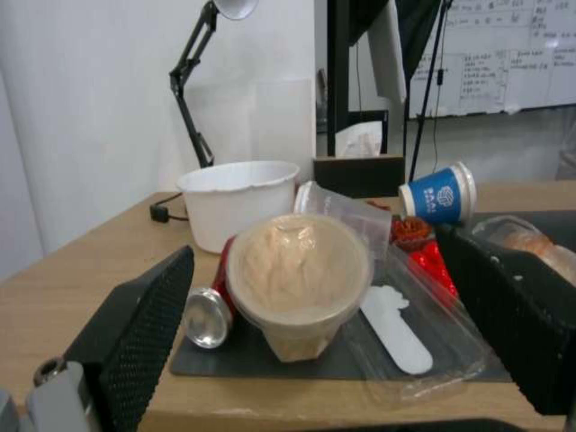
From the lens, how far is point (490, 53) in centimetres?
233.9

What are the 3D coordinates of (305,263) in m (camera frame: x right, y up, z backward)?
(0.021, -0.039, -0.376)

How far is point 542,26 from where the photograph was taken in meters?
2.29

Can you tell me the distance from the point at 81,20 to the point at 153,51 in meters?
0.21

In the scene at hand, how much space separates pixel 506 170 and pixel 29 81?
3.46 m

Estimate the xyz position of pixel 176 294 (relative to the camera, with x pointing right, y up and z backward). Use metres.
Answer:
(-0.039, -0.019, -0.101)

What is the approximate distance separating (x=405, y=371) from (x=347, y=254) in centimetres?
10.3

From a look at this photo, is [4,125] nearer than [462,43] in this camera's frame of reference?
Yes

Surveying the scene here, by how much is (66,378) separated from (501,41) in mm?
3067

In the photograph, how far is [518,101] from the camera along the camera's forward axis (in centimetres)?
242.5

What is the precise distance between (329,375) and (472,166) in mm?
3125

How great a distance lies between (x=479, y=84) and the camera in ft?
7.88

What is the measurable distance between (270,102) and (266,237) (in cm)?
45.6

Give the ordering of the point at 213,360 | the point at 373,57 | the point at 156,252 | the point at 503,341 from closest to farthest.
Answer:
the point at 503,341 < the point at 213,360 < the point at 156,252 < the point at 373,57

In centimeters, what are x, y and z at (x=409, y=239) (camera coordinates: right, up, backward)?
(18.9, -1.9, -45.8)

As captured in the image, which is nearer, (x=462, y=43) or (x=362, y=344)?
(x=362, y=344)

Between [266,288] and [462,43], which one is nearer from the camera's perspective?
[266,288]

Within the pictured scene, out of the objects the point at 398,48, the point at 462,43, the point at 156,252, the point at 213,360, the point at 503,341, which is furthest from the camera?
the point at 462,43

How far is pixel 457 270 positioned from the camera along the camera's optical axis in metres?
0.10

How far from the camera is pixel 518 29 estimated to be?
7.533 feet

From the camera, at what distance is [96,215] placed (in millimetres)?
929

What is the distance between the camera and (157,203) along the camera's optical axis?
2.406 feet

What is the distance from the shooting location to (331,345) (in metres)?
0.29
